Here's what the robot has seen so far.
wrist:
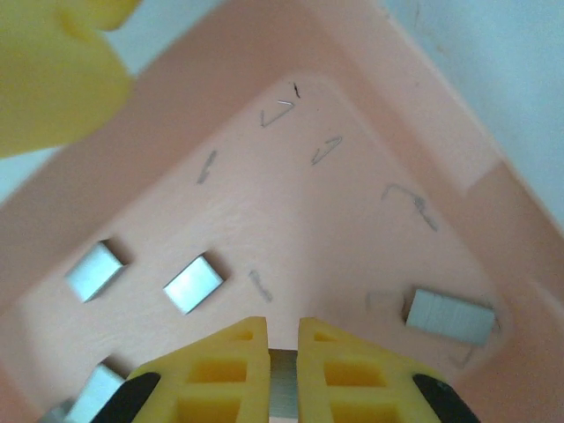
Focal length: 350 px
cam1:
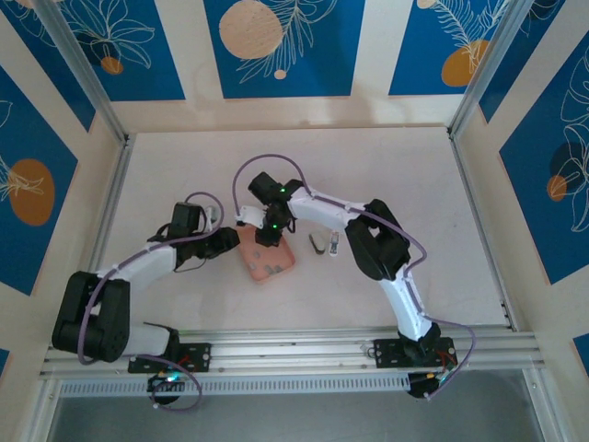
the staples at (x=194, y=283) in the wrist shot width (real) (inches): 0.5
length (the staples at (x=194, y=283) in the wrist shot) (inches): 0.7
